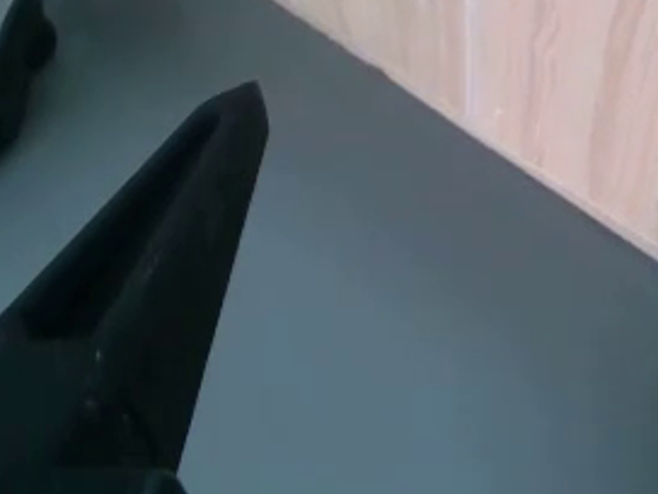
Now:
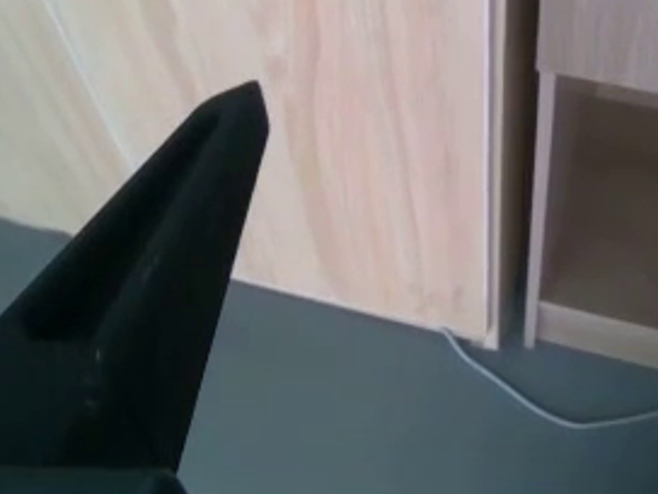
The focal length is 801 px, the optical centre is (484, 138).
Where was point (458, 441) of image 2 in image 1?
[648, 359]
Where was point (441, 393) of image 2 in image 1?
[646, 313]
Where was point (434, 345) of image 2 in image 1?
[652, 274]
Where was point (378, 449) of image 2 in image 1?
[577, 335]
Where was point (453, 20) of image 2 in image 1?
out of view
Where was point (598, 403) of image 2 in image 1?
out of view
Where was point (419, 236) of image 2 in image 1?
out of view
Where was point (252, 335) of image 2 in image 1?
[501, 204]
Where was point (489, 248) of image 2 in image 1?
out of view
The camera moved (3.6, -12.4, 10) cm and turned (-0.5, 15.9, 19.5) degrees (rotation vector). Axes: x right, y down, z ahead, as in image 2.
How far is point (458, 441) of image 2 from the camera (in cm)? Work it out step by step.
Same point in image 1: (648, 359)
Lens distortion: small
Corrected for the turn = (648, 359) rotated by (0.5, -15.9, -19.5) degrees = (488, 317)
Parallax in y = 317 - 441 = -124 px
Pixels from centre = 317 - 138 = 179 px
Depth = (focal length * move down - pixels from centre * move ahead) / parallax = (801 * (-12.4) - 179 * 10) / (-124) = (-9932.4 - 1790) / (-124) = -11722.4 / (-124) = 94.5 cm
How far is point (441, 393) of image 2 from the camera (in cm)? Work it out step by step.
Same point in image 1: (646, 313)
Lens distortion: small
Corrected for the turn = (646, 313) rotated by (0.5, -15.9, -19.5) degrees = (472, 276)
Parallax in y = 276 - 393 = -117 px
Pixels from centre = 276 - 138 = 138 px
Depth = (focal length * move down - pixels from centre * move ahead) / parallax = (801 * (-12.4) - 138 * 10) / (-117) = (-9932.4 - 1380) / (-117) = -11312.4 / (-117) = 96.7 cm
